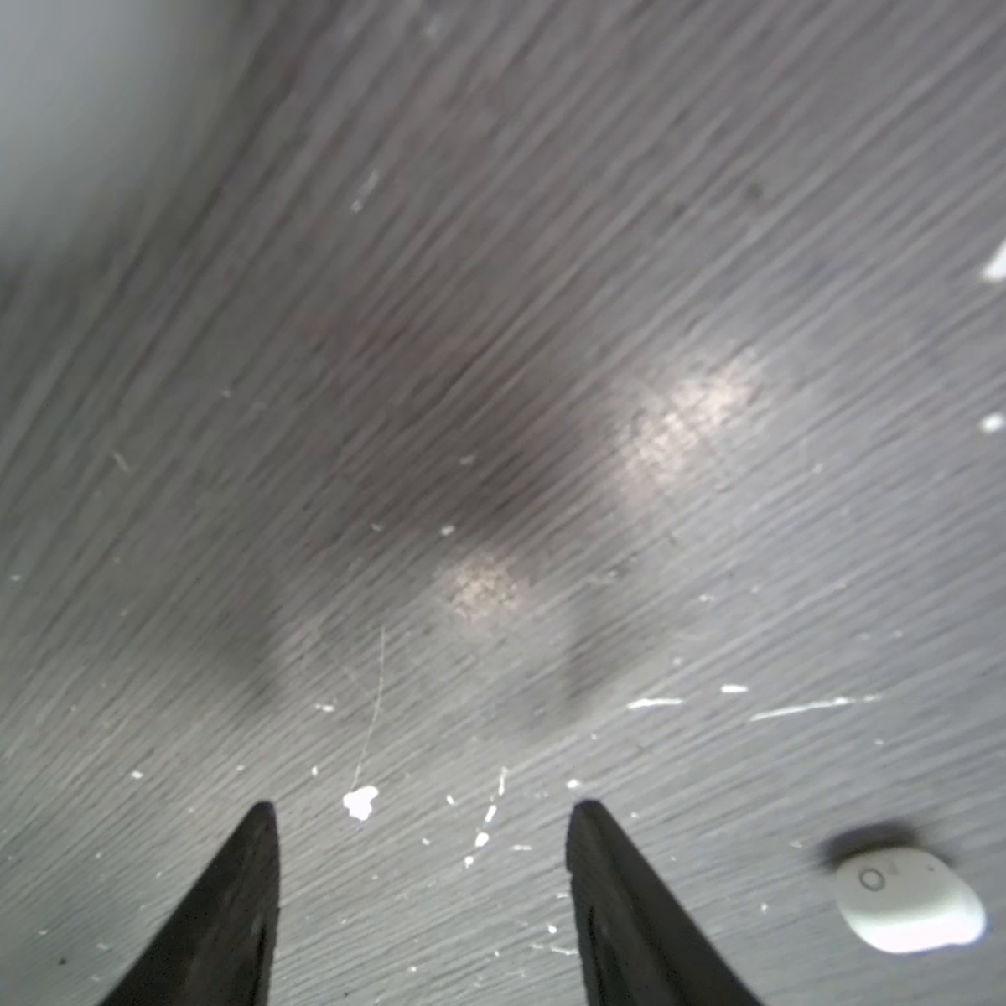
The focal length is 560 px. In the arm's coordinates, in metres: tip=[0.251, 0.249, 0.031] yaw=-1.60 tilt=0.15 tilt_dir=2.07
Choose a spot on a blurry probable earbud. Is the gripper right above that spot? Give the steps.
Blurry probable earbud: at (910, 906)
Where the gripper would land: (434, 732)
Offset right in the image: about 0.092 m
Offset up in the image: about -0.023 m
Image right, in the arm's axes = (cos(yaw), sin(yaw)) = (cos(-1.60), sin(-1.60)) = (-0.029, -1.000)
Image up, in the arm's axes = (-sin(yaw), cos(yaw)) = (1.000, -0.029)
Move = offset right * image right + offset up * image up = 0.092 * (-0.029, -1.000) + (-0.023) * (1.000, -0.029) = (-0.026, -0.091) m
Target = tip + move = (0.251, 0.249) + (-0.026, -0.091) = (0.225, 0.158) m
Length of the move = sqrt((-0.026)^2 + (-0.091)^2) = 0.095 m
Lined up (within 0.02 m)? 0.095 >= 0.02, so no
